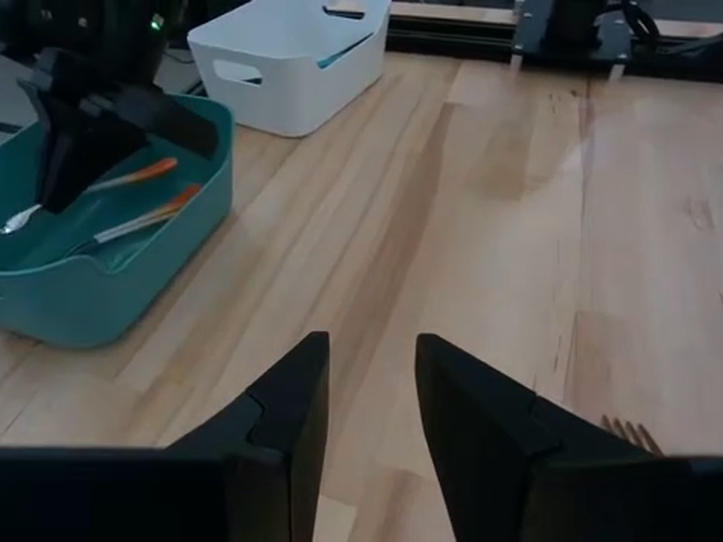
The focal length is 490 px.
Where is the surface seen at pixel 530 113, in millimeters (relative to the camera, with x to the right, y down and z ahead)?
(169, -158, 499)

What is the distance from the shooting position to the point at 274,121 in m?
0.46

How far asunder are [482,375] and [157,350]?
0.26m

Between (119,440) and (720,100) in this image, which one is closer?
(119,440)

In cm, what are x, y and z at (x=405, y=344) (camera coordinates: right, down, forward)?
(2.7, 4.5, 30.1)

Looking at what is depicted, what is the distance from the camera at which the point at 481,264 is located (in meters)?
0.35

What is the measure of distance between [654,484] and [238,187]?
409 millimetres

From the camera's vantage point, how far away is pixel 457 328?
309 mm

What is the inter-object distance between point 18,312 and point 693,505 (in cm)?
30.7

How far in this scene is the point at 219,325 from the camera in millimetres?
311

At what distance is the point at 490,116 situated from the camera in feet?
1.64

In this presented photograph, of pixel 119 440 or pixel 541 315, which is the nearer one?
pixel 119 440

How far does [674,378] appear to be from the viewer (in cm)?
28.4

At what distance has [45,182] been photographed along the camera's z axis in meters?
0.30

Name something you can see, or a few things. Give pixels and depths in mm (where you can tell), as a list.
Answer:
- bare wooden table (573,226): 378 mm
- white bin (286,54)
- teal bin (61,247)

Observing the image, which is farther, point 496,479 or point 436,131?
point 436,131

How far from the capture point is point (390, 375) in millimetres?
285

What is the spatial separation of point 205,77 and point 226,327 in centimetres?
28.4
